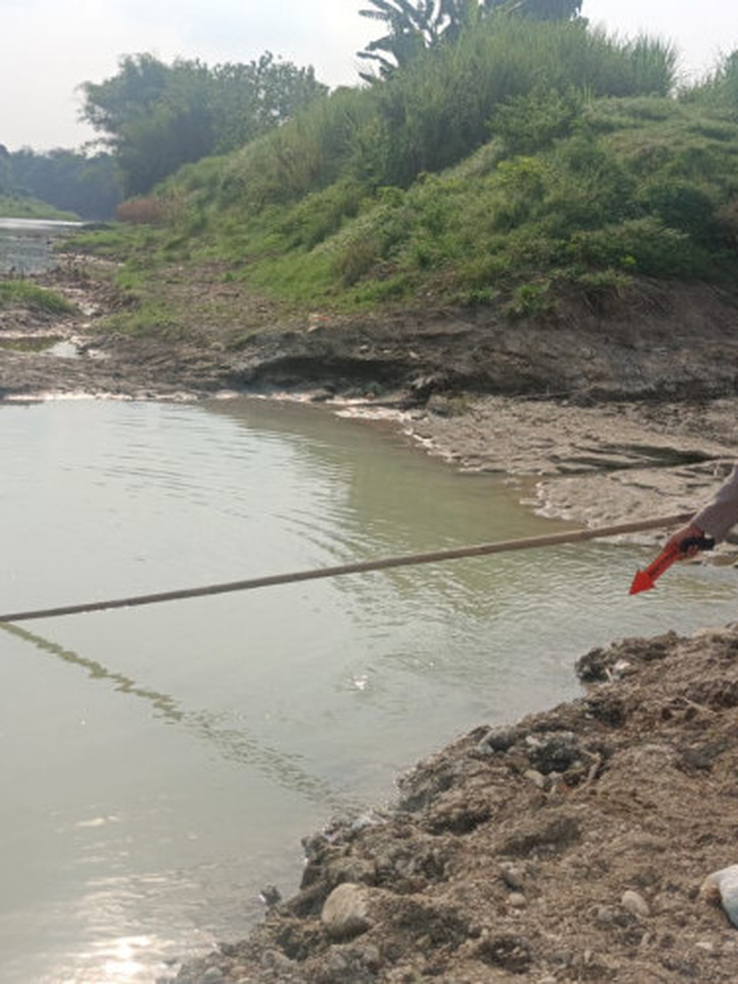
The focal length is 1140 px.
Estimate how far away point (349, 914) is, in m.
2.955
